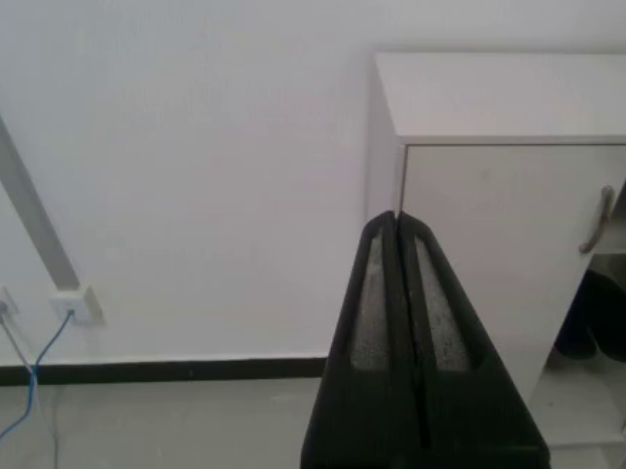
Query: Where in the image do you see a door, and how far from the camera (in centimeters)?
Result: [502, 257], 50cm
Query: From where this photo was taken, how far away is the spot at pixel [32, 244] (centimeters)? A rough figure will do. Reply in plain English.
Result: The spot at pixel [32, 244] sits about 84cm away.
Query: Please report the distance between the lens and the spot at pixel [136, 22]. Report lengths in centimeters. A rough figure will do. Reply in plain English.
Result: Looks like 62cm.
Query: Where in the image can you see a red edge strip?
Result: This image doesn't seem to have a red edge strip in it.
